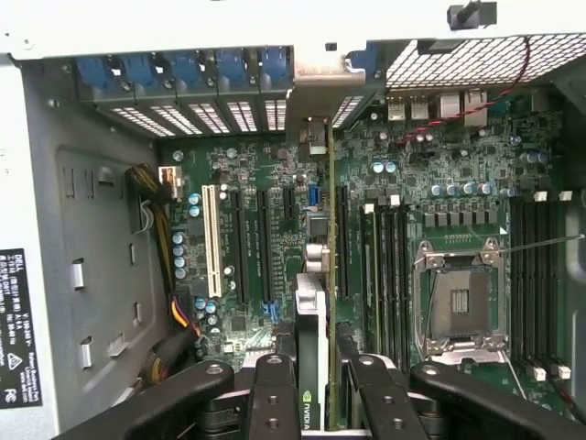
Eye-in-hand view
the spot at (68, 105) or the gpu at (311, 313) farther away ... the spot at (68, 105)
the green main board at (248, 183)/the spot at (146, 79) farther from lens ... the green main board at (248, 183)
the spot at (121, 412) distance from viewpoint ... 8.0 cm
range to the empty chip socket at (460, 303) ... 29.6 cm
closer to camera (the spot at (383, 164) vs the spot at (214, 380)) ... the spot at (214, 380)
